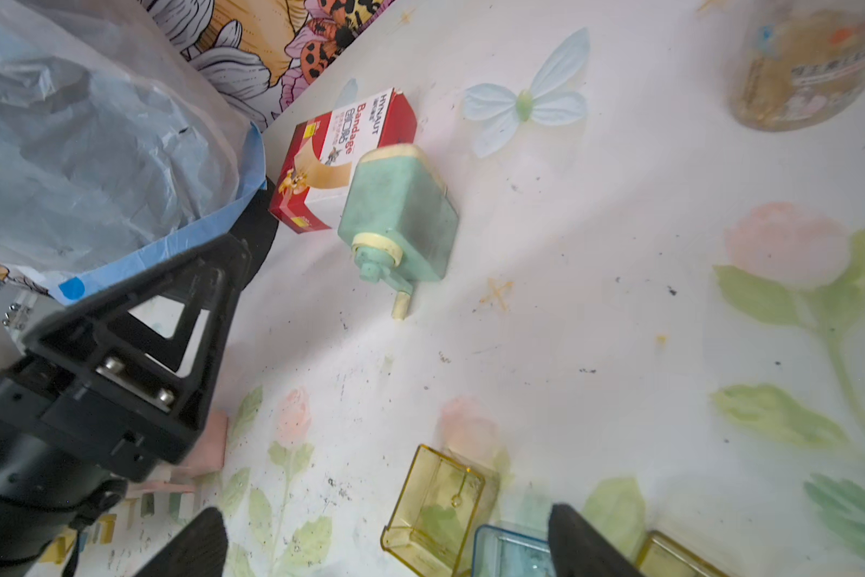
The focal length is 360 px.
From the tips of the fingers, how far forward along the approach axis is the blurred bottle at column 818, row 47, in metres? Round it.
0.13 m
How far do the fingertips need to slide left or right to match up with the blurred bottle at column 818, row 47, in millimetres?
right 189 mm
